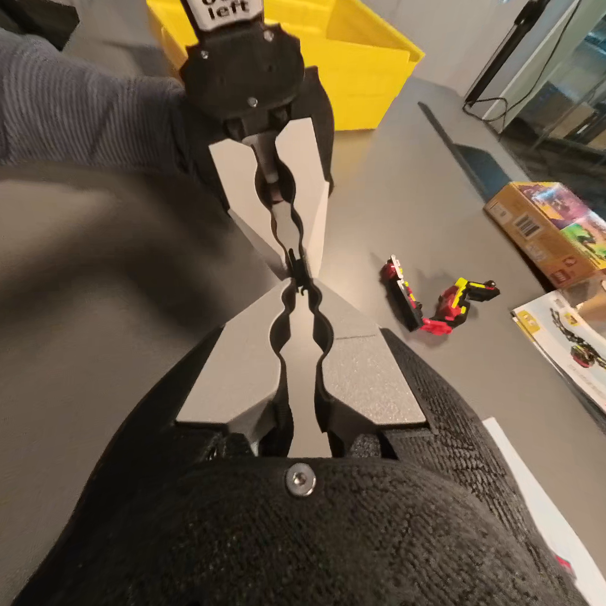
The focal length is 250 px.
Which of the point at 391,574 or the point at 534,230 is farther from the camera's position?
the point at 534,230

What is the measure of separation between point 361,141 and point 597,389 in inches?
16.48

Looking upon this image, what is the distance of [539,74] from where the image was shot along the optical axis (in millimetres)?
2429

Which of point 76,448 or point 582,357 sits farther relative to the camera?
point 582,357

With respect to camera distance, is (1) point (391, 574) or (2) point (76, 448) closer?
(1) point (391, 574)

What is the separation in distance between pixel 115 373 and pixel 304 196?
0.532 ft

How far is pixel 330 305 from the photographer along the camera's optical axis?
109 millimetres

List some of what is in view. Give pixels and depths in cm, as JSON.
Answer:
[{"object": "printed cardboard lego box", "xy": [550, 226], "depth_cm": 32.6}]

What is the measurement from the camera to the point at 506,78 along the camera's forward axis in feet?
7.841

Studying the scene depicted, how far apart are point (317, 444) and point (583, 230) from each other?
1.454ft

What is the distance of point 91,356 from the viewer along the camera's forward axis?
0.534 feet

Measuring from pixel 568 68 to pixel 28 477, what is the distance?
15.222ft

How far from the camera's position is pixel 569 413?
244 mm

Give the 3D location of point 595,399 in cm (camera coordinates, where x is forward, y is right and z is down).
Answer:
(24.8, 28.5, 9.4)

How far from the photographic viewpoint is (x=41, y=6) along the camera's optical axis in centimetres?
160.3

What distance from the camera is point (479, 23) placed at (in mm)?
2255

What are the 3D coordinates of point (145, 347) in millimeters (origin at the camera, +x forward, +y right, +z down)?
(174, -108, 30)

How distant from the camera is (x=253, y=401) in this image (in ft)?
0.228
